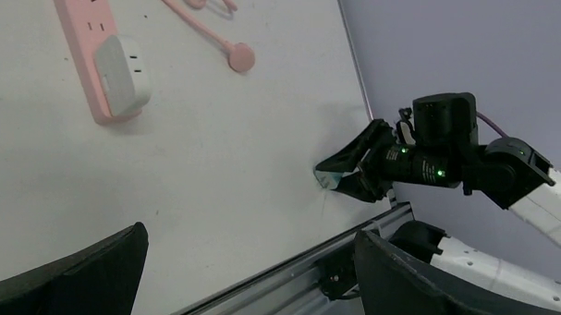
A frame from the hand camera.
Measured along the approach axis, the fingertips are short of the white adapter block at (x=122, y=70) by 20.5 cm.
Seen from the wrist camera, the white adapter block at (x=122, y=70) is offset from the fingertips by 12.3 cm left.
